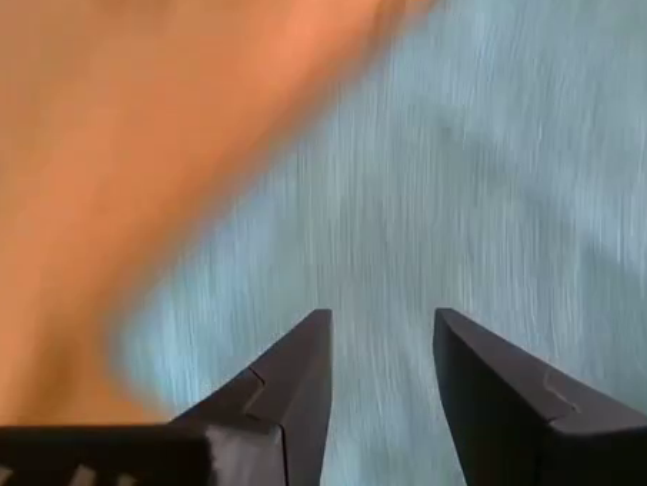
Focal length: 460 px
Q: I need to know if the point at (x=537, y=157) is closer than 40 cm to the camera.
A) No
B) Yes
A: B
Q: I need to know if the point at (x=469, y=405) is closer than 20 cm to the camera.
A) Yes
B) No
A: A
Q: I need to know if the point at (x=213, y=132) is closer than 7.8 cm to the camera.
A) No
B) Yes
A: A
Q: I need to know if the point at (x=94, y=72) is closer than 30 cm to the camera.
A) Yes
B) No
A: A
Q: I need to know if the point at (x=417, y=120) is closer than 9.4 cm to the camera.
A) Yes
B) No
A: B
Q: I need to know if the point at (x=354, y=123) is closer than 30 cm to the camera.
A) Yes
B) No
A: A
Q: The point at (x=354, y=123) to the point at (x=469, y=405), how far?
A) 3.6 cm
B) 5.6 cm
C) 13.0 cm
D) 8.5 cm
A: C
